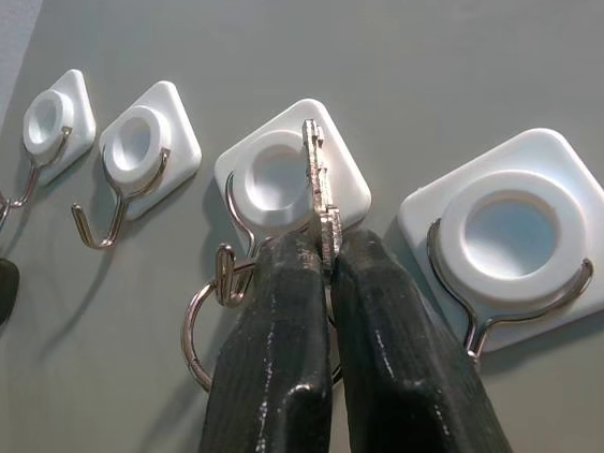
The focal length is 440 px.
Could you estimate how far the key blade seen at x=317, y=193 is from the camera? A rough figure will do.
5 inches
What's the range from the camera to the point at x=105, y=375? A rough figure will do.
6 inches
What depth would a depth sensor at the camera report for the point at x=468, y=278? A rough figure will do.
4 inches
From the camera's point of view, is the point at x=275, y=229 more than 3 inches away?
yep
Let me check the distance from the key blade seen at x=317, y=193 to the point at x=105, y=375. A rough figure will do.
4 inches
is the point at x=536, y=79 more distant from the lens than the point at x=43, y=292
nope
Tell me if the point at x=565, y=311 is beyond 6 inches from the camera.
nope
